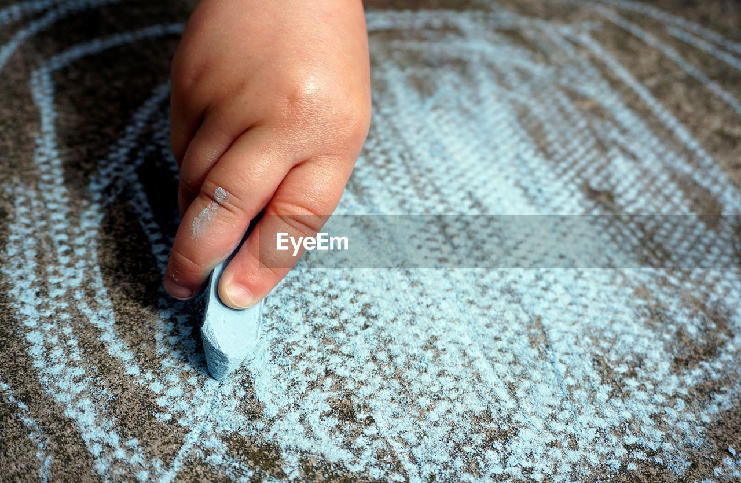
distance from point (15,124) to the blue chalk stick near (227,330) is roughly 12 centimetres
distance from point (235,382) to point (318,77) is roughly 8 centimetres
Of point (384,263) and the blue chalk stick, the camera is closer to the blue chalk stick.
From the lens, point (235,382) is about 20 centimetres away.
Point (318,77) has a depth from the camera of 20 centimetres.
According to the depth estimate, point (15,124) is 26 centimetres from the camera.
